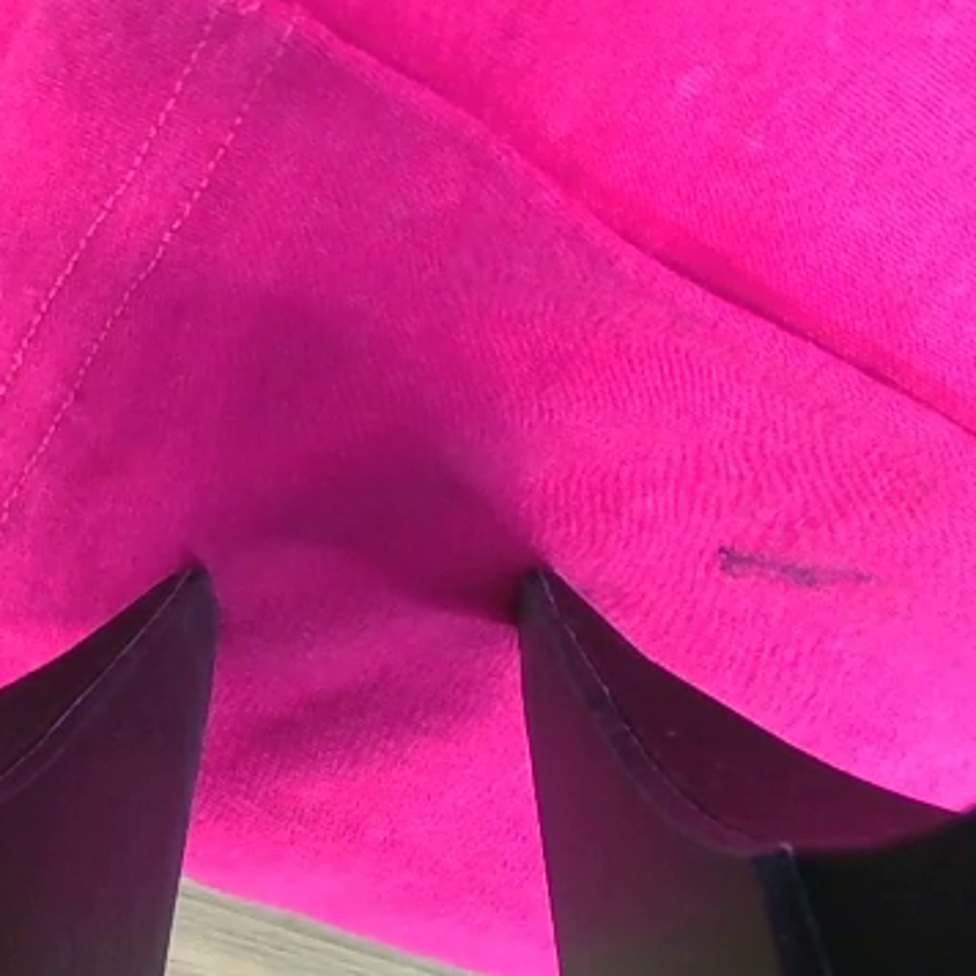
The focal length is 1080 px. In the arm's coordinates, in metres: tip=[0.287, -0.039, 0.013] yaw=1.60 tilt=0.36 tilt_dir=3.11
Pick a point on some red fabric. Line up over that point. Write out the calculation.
Red fabric: pixel (799, 212)
Going straight down, the gripper lands at: (361, 595)
Error right in the image: about 0.052 m
Error up in the image: about 0.054 m
Image right, in the arm's axes = (cos(yaw), sin(yaw)) = (cos(1.60), sin(1.60)) = (-0.029, 1.000)
Image up, in the arm's axes = (-sin(yaw), cos(yaw)) = (-1.000, -0.029)
Move = error right * image right + error up * image up = 0.052 * (-0.029, 1.000) + 0.054 * (-1.000, -0.029) = (-0.056, 0.050) m
Goal = tip + move = (0.287, -0.039) + (-0.056, 0.050) = (0.231, 0.011) m
Length of the move = sqrt((-0.056)^2 + 0.050^2) = 0.075 m
Lined up already (within 0.02 m)? 0.075 >= 0.02, so no
